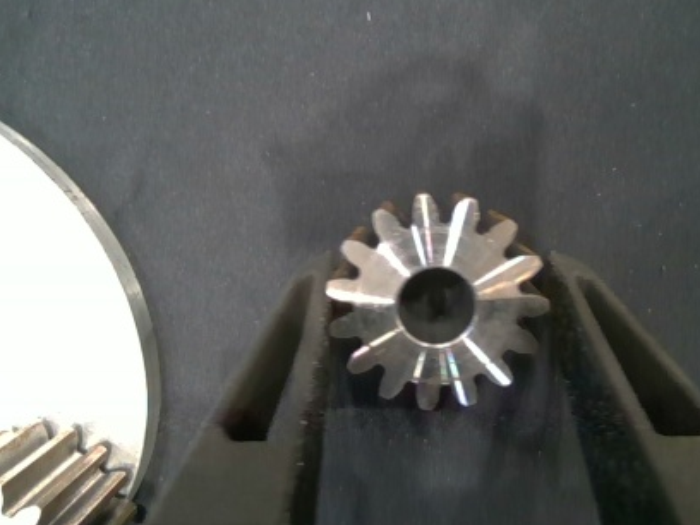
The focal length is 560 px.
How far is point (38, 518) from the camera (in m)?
0.11
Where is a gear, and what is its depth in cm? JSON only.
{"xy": [436, 295], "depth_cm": 11.5}
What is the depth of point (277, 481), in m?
0.07
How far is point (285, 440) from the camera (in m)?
0.08
